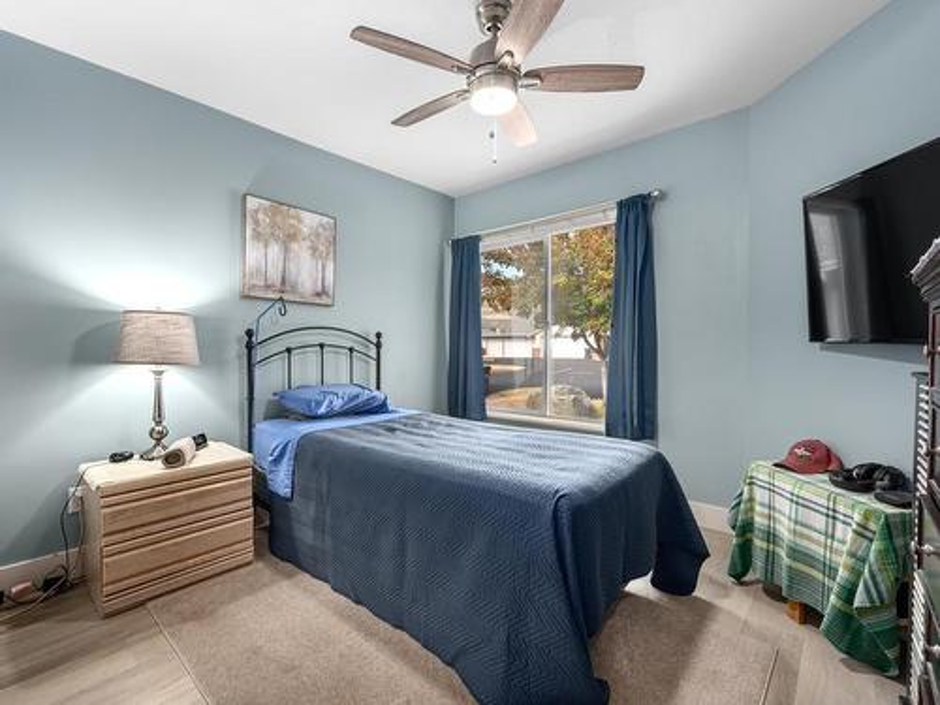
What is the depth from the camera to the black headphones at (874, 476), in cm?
184.5
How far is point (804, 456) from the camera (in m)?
2.18
